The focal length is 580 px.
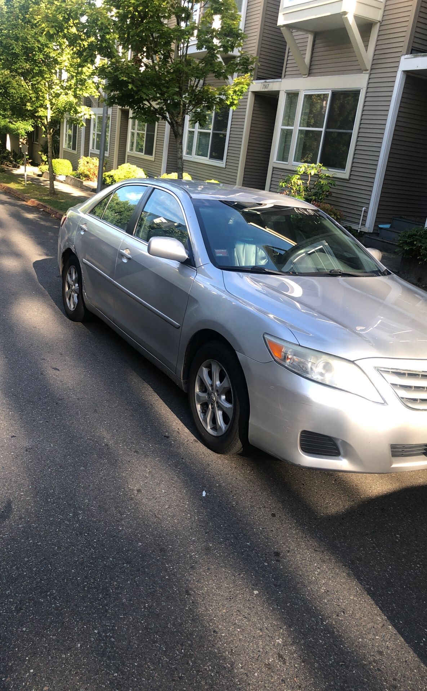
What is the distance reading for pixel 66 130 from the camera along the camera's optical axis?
3325 centimetres

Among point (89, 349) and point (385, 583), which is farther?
point (89, 349)

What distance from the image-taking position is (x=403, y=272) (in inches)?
433

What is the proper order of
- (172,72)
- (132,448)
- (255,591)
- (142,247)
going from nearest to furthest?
(255,591)
(132,448)
(142,247)
(172,72)

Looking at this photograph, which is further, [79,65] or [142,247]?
[79,65]

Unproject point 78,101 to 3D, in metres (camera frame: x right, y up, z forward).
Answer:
(-4.41, 7.99, 19.03)

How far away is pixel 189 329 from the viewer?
405 centimetres

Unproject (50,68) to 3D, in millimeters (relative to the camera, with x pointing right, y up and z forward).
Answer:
(-5071, 8644, 18109)

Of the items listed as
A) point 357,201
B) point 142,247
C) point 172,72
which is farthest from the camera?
point 357,201

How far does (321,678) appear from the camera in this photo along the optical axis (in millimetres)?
2270

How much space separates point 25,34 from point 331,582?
19.1 metres

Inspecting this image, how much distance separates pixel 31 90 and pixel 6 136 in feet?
57.4

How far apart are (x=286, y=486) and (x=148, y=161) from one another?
21.3 metres

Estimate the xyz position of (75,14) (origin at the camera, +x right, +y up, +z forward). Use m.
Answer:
(-2.56, 6.14, 10.80)

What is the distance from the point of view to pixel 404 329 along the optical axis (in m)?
3.46

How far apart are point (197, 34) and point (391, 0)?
4.33 m

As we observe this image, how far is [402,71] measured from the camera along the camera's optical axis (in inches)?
465

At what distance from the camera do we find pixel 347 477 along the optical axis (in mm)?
3834

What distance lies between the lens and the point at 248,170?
17766 millimetres

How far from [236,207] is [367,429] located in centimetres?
232

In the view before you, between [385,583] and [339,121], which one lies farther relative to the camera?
[339,121]

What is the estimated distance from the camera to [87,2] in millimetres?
11336

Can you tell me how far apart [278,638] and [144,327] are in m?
2.76
